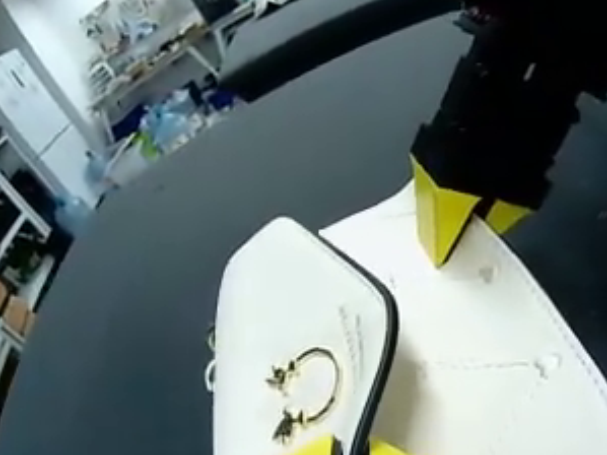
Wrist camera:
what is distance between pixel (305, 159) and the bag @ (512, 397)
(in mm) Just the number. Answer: 302
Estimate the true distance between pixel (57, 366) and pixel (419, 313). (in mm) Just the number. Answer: 371
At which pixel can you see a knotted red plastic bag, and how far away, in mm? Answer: not in the image
